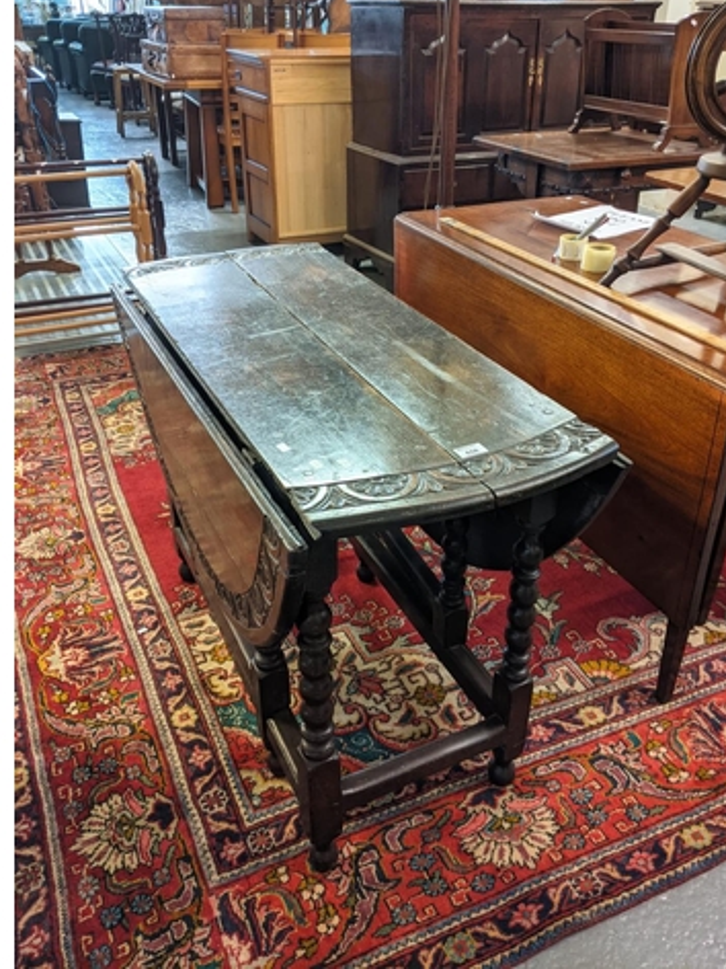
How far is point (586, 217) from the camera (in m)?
2.270
